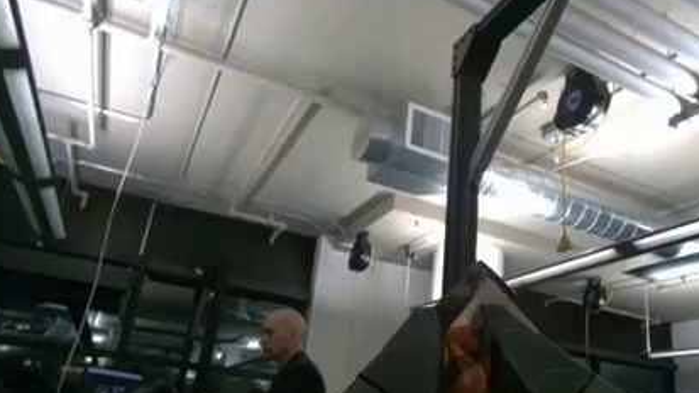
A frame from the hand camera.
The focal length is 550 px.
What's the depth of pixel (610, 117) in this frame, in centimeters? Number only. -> 294.1
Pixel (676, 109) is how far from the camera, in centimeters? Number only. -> 215.8
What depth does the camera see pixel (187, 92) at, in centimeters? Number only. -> 337.7
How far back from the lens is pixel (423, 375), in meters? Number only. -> 0.073
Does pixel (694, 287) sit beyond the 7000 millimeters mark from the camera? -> no
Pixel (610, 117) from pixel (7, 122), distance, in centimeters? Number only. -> 288.5
